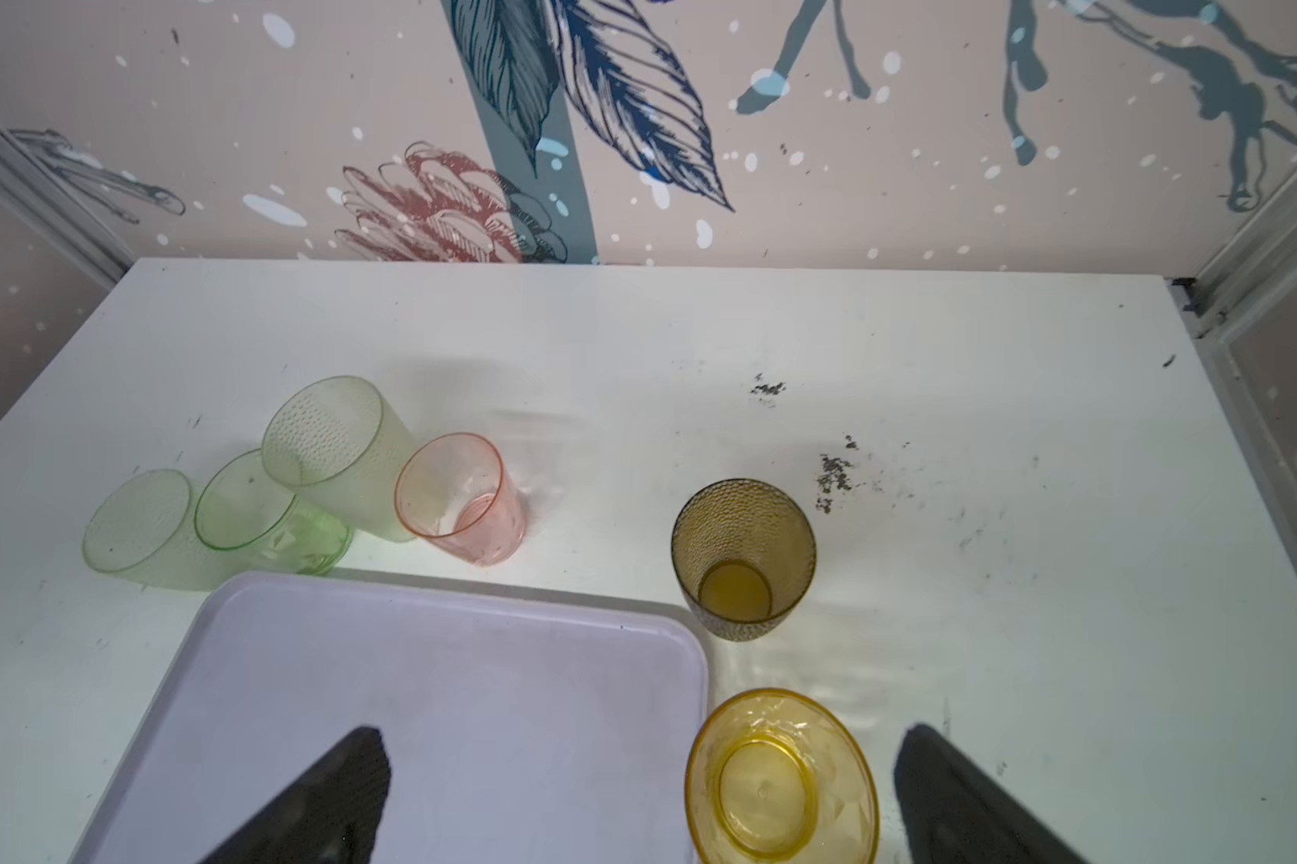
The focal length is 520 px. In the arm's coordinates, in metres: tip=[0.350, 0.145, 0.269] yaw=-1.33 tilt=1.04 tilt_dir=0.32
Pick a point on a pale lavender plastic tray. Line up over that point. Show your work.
Pale lavender plastic tray: pixel (534, 707)
Spot straight below the gripper: (688, 784)
Gap right in the picture ≈ -0.103 m
Gap up in the picture ≈ 0.044 m
Picture right, in the arm's axes = (cos(yaw), sin(yaw)) = (cos(-1.33), sin(-1.33)) = (0.238, -0.971)
Picture up, in the arm's axes = (-sin(yaw), cos(yaw)) = (0.971, 0.238)
Move = gap right × picture right + gap up × picture up = -0.103 × (0.238, -0.971) + 0.044 × (0.971, 0.238) = (0.018, 0.110) m
Goal = tip + move = (0.350, 0.145) + (0.018, 0.110) = (0.368, 0.255) m
Length of the move = √(0.018² + 0.110²) = 0.111 m
Lined up already (within 0.02 m)? 0.111 ≥ 0.02, so no
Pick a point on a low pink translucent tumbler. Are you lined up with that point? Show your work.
Low pink translucent tumbler: pixel (457, 498)
Spot straight below the gripper: (688, 784)
Gap right in the picture ≈ -0.178 m
Gap up in the picture ≈ 0.187 m
Picture right, in the arm's axes = (cos(yaw), sin(yaw)) = (cos(-1.33), sin(-1.33)) = (0.238, -0.971)
Picture up, in the arm's axes = (-sin(yaw), cos(yaw)) = (0.971, 0.238)
Move = gap right × picture right + gap up × picture up = -0.178 × (0.238, -0.971) + 0.187 × (0.971, 0.238) = (0.139, 0.217) m
Goal = tip + move = (0.350, 0.145) + (0.139, 0.217) = (0.489, 0.362) m
Length of the move = √(0.139² + 0.217²) = 0.258 m
Lined up (within 0.02 m)? 0.258 ≥ 0.02, so no
